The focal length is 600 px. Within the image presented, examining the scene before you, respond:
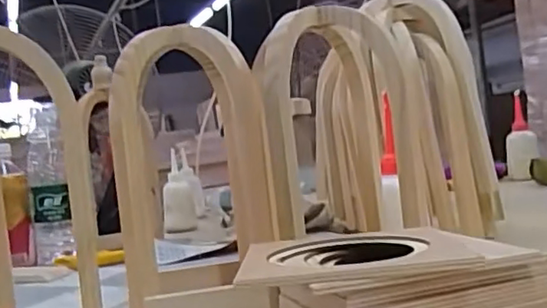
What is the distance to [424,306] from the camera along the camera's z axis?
310mm

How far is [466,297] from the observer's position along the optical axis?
318mm

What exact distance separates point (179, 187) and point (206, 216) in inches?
6.21

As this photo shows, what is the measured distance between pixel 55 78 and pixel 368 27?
25.1 centimetres

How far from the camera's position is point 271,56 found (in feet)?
1.60

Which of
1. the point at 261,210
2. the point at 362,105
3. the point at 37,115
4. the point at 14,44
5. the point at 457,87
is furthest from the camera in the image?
the point at 37,115

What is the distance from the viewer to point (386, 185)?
2.016 ft

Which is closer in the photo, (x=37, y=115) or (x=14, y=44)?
(x=14, y=44)

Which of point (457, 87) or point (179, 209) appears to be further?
point (179, 209)

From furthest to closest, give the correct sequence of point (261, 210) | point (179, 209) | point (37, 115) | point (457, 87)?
point (179, 209), point (37, 115), point (457, 87), point (261, 210)

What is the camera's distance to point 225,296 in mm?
478

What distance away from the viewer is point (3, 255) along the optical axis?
0.51 metres

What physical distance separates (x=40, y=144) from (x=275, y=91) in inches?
21.61

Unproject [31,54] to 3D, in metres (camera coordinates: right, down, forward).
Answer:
(-0.180, -0.074, 0.443)

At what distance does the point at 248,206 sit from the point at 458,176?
10.10 inches

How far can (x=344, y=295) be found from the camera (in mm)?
302

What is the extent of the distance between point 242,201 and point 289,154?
0.10m

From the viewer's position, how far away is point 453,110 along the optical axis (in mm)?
665

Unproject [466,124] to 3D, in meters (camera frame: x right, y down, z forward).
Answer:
(0.206, -0.032, 0.660)

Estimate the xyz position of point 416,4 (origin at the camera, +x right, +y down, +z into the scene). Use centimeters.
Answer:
(16.4, -17.2, 71.6)

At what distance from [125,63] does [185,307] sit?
0.656 feet

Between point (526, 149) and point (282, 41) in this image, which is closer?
point (282, 41)

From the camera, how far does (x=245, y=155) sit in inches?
21.12
